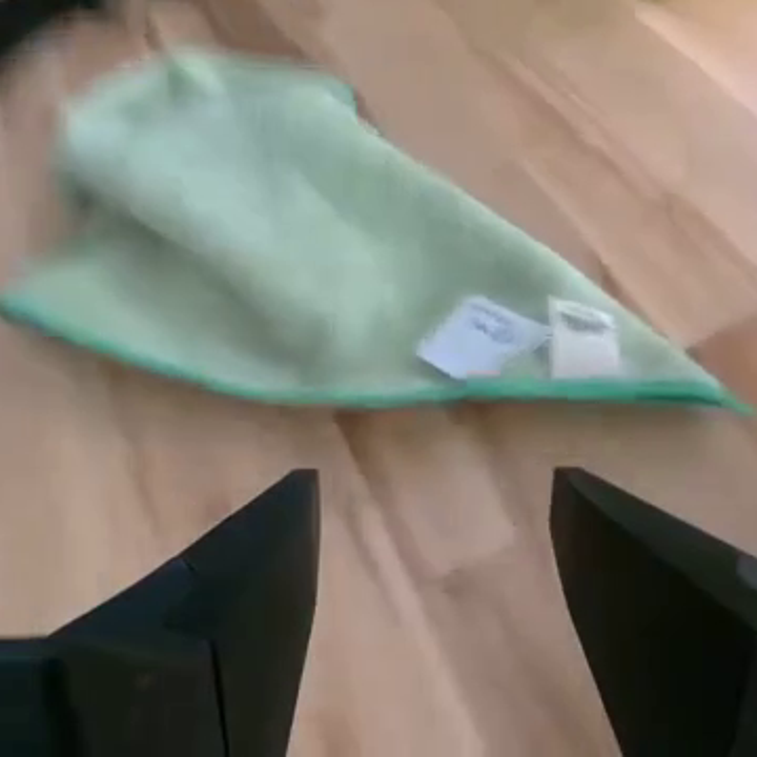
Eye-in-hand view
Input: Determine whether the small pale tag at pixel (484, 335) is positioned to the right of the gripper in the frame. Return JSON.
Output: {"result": true}
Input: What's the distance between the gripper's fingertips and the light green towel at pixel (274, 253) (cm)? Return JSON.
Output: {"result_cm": 23.9}
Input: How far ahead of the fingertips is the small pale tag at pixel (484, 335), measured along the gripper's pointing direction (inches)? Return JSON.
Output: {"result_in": 6.9}
